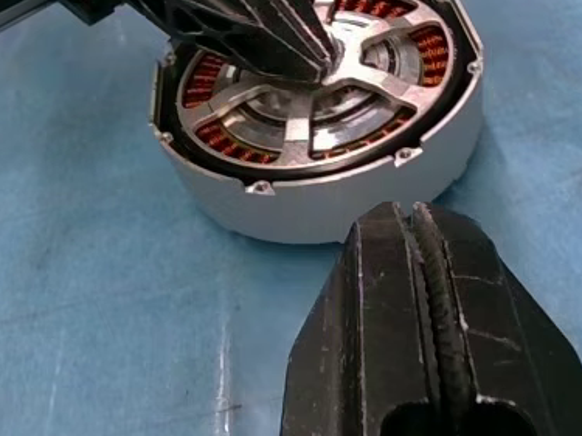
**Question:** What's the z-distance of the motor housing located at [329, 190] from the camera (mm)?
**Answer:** about 141 mm

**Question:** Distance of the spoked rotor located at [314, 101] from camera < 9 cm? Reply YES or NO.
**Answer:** NO

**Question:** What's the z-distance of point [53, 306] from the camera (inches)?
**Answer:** about 7.1 in

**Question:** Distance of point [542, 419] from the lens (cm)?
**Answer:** about 5.9 cm

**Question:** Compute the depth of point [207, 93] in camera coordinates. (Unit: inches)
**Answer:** about 6.6 in

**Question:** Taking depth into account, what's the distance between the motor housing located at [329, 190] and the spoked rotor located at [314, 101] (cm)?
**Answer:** about 2.7 cm

